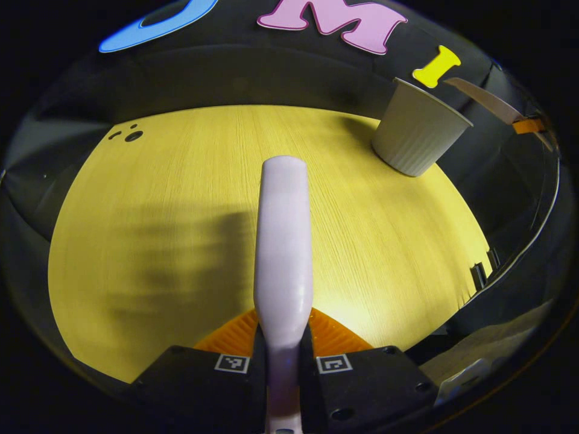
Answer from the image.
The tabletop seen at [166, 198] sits 27.5 cm from the camera.
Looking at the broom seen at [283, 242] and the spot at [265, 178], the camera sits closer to the broom seen at [283, 242].
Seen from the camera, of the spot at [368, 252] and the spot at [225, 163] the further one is the spot at [225, 163].
